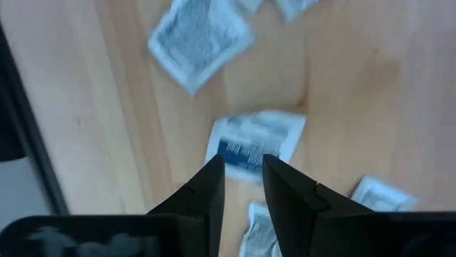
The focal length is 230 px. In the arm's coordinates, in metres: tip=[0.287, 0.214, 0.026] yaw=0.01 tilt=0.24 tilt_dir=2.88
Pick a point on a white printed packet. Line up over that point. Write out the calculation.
White printed packet: pixel (249, 135)
Where the gripper would land: (255, 148)
Gap right in the image ≈ -0.004 m
Gap up in the image ≈ 0.007 m
Image right, in the arm's axes = (cos(yaw), sin(yaw)) = (cos(0.01), sin(0.01)) = (1.000, 0.010)
Image up, in the arm's axes = (-sin(yaw), cos(yaw)) = (-0.010, 1.000)
Move = gap right × image right + gap up × image up = -0.004 × (1.000, 0.010) + 0.007 × (-0.010, 1.000) = (-0.004, 0.007) m
New position = tip + move = (0.287, 0.214) + (-0.004, 0.007) = (0.283, 0.221) m
Distance to move = √((-0.004)² + 0.007²) = 0.008 m
Lined up to begin with (within 0.02 m)? 0.008 < 0.02, so yes
